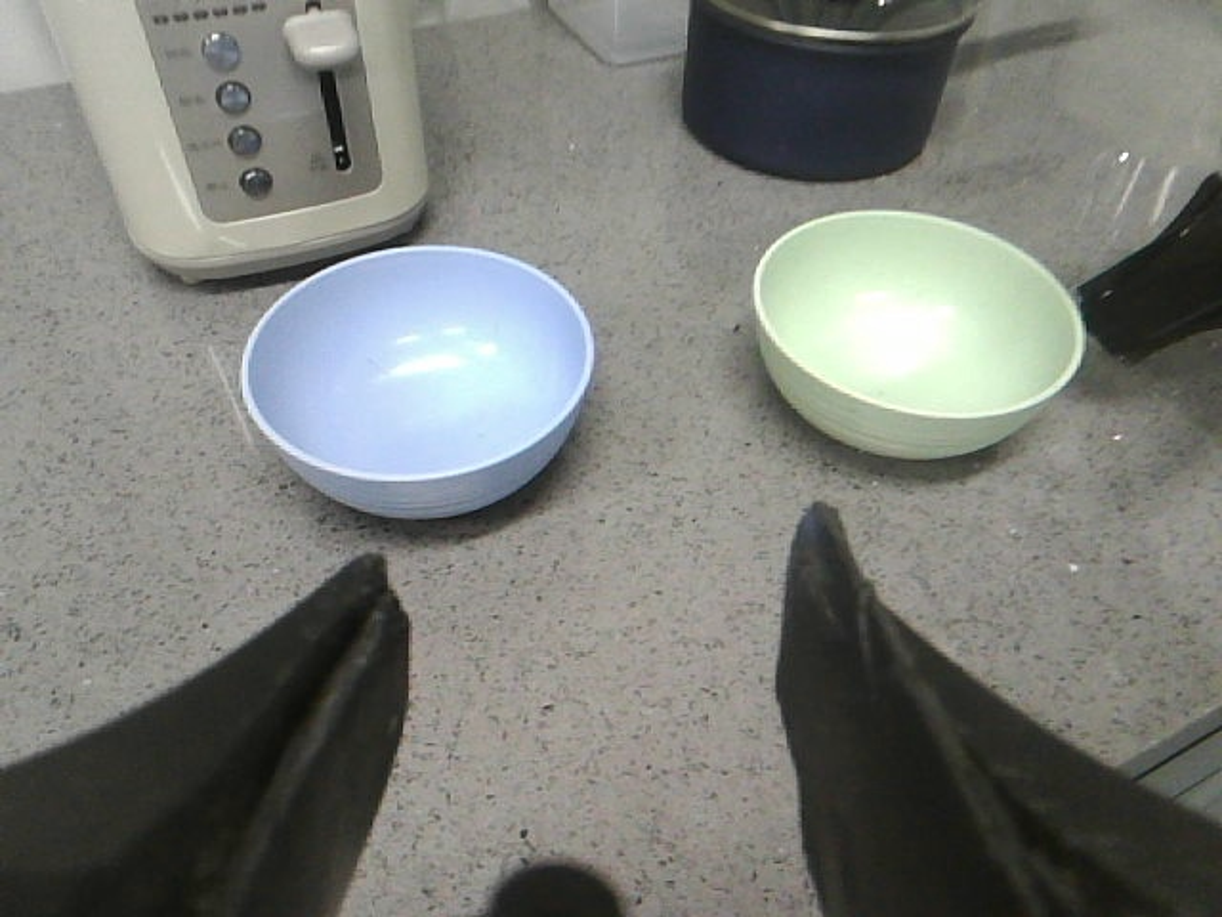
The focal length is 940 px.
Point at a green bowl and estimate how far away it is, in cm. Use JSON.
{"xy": [919, 335], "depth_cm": 45.4}
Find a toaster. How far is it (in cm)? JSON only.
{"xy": [252, 123], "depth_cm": 40.9}
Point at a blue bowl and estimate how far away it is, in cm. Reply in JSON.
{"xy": [417, 377], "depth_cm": 41.5}
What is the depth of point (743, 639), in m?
0.34
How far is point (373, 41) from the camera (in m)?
0.41
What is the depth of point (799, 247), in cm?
42.9
